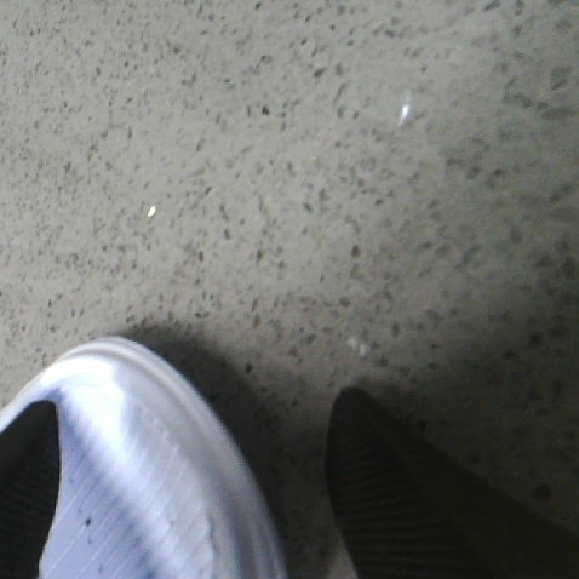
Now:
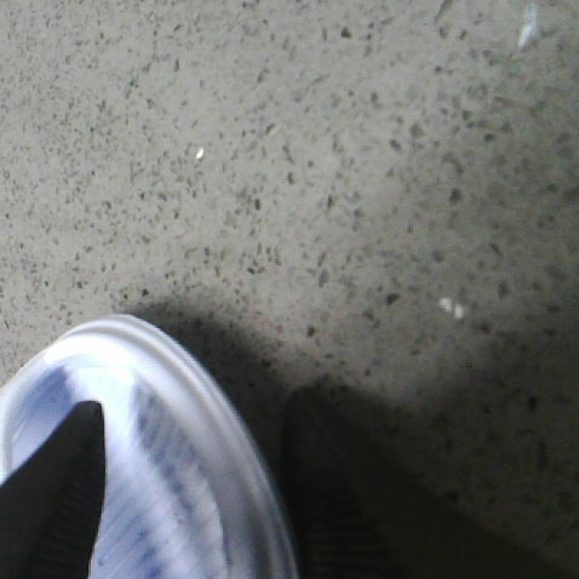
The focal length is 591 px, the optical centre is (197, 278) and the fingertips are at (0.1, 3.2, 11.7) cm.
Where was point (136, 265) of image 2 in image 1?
[101, 311]
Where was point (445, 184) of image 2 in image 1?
[347, 241]
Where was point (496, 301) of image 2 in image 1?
[390, 339]
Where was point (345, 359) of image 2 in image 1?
[277, 391]
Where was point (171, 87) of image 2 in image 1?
[126, 152]
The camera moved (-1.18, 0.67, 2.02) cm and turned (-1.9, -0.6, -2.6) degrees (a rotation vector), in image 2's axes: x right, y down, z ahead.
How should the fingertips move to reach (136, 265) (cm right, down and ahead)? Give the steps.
In image 1: (101, 311)
Lens distortion: small
Corrected for the turn = (101, 311) rotated by (1.9, 0.6, 2.6) degrees = (107, 287)
Disparity in x = 107 − 136 = -29 px
Pixels from centre = 107 − 197 = -90 px
Depth = (focal length × move right − pixels from centre × move ahead) ÷ disparity = (591 × (-1.18) − (-90) × 2.02) ÷ (-29) = (-697.38 − (-181.8)) ÷ (-29) = -515.58 ÷ (-29) = 17.8 cm
Right of the camera = (x − centre x) × depth ÷ focal length = (136 − 197) × 17.8 ÷ 591 = -1.8 cm
Down from the camera = (y − centre y) × depth ÷ focal length = (265 − 278) × 17.8 ÷ 591 = -0.4 cm
Offset = (right, down, depth) − fingertips = (-1.8, -0.4, 17.8) − (0.1, 3.2, 11.7) = (-1.9, -3.6, 6.1) cm
Would the fingertips close on that exact spot? no
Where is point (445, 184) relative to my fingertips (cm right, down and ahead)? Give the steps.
In image 1: (347, 241)
Lens distortion: small
Corrected for the turn = (347, 241) rotated by (1.9, 0.6, 2.6) degrees = (356, 228)
Disparity in x = 356 − 445 = -89 px
Pixels from centre = 356 − 197 = 159 px
Depth = (focal length × move right − pixels from centre × move ahead) ÷ disparity = (591 × (-1.18) − 159 × 2.02) ÷ (-89) = (-697.38 − 321.18) ÷ (-89) = -1018.56 ÷ (-89) = 11.4 cm
Right of the camera = (x − centre x) × depth ÷ focal length = (445 − 197) × 11.4 ÷ 591 = 4.8 cm
Down from the camera = (y − centre y) × depth ÷ focal length = (184 − 278) × 11.4 ÷ 591 = -1.8 cm
Offset = (right, down, depth) − fingertips = (4.8, -1.8, 11.4) − (0.1, 3.2, 11.7) = (4.7, -5.0, -0.3) cm
Would the fingertips close on that exact spot? no
